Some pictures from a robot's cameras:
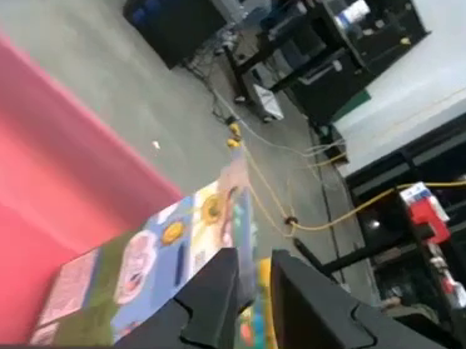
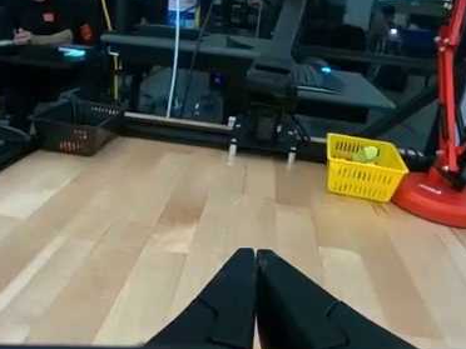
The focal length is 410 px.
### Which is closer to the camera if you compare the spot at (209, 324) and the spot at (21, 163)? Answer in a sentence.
Of the spot at (209, 324) and the spot at (21, 163), nearest the camera position is the spot at (209, 324).

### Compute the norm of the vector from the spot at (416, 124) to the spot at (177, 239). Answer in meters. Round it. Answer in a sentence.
As the crow flies, the spot at (416, 124) to the spot at (177, 239) is 0.6 m.

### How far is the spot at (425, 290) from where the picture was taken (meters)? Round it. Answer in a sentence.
The camera sees the spot at (425, 290) at a depth of 0.4 m.

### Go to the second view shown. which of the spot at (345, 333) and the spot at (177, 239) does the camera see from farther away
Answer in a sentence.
When the spot at (345, 333) and the spot at (177, 239) are compared by camera distance, the farther is the spot at (177, 239).

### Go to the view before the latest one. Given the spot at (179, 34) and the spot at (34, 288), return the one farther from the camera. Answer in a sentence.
Of the two, the spot at (179, 34) and the spot at (34, 288), the farther is the spot at (179, 34).

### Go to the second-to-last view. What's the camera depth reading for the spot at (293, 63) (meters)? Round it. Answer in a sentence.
The camera is separated from the spot at (293, 63) by 3.8 m.

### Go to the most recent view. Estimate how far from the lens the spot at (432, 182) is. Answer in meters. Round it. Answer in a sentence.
Seen from the camera, the spot at (432, 182) lies at a depth of 0.6 m.

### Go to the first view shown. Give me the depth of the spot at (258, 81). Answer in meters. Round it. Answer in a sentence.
The distance from the camera to the spot at (258, 81) is 3.7 m.

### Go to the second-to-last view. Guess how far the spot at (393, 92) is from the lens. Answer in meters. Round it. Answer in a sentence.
The camera sees the spot at (393, 92) at a depth of 4.8 m.

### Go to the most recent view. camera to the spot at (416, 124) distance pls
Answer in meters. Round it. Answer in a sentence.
The photo places the spot at (416, 124) at a depth of 0.8 m.

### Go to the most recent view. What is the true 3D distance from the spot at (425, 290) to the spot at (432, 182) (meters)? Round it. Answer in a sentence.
The distance from the spot at (425, 290) to the spot at (432, 182) is 0.3 m.

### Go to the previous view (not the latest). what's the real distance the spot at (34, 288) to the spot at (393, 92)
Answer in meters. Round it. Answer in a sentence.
The straight-line distance between the spot at (34, 288) and the spot at (393, 92) is 5.1 m.

